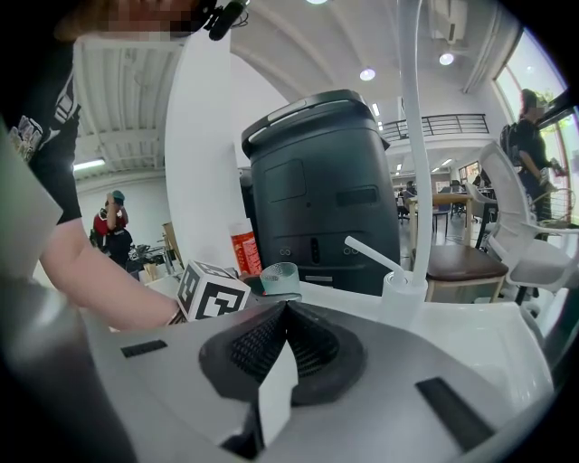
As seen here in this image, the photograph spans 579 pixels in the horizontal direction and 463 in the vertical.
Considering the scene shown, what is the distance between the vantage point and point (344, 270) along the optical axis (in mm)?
410

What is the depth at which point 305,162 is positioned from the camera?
40.1 centimetres

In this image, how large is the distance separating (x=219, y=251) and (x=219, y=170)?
0.913ft

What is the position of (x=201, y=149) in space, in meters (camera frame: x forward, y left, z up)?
(0.361, 0.288, 0.272)

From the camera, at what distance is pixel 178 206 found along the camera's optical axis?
32.5 centimetres

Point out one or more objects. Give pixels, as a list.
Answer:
- cup (278,276)

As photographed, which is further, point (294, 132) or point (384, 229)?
point (294, 132)

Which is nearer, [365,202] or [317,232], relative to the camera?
[365,202]

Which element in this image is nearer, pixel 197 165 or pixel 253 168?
pixel 197 165

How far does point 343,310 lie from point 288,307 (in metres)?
0.196

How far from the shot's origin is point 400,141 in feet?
11.468

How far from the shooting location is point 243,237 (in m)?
0.308

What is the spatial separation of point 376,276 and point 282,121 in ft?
1.924

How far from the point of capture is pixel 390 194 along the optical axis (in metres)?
0.347

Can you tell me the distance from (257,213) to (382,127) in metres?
6.185

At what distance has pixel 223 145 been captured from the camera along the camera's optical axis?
1.383ft

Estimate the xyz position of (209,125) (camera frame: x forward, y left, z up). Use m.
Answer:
(0.369, 0.283, 0.381)

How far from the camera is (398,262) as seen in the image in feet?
1.233
